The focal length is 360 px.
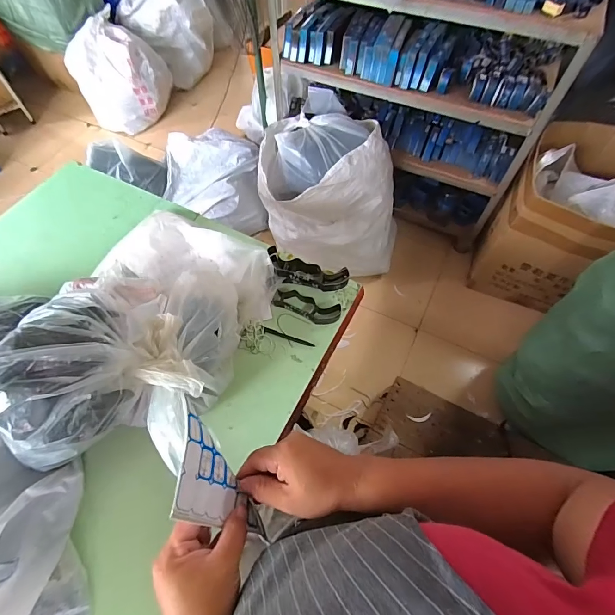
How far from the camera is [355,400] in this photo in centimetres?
153.0

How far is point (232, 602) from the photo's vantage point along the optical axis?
293mm

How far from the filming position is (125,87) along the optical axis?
2.058 m

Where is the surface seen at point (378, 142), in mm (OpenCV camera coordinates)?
(283, -653, 1407)

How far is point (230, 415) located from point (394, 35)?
1.356 meters

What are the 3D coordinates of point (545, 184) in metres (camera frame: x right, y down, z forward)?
(0.913, -0.473, 1.363)

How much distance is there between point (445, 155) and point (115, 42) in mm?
1871

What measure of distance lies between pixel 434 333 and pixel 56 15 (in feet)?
8.725

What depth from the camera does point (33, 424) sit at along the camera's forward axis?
0.453 m

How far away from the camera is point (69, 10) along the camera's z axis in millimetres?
2010

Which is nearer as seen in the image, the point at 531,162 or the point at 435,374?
the point at 531,162

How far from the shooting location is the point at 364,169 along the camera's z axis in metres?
1.399

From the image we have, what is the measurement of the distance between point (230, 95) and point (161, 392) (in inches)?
86.37

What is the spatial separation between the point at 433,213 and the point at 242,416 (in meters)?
1.421

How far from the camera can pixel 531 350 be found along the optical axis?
124.5cm

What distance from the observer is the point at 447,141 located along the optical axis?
4.886 ft

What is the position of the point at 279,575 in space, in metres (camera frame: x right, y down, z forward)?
(-0.021, 0.205, 0.272)

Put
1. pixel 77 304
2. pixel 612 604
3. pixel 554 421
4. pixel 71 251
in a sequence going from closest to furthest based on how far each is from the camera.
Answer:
1. pixel 612 604
2. pixel 77 304
3. pixel 71 251
4. pixel 554 421

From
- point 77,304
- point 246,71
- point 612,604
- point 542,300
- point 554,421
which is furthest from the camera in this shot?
point 246,71

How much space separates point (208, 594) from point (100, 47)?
2614 millimetres

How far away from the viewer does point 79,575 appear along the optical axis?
0.574 m

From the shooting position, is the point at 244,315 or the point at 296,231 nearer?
the point at 244,315
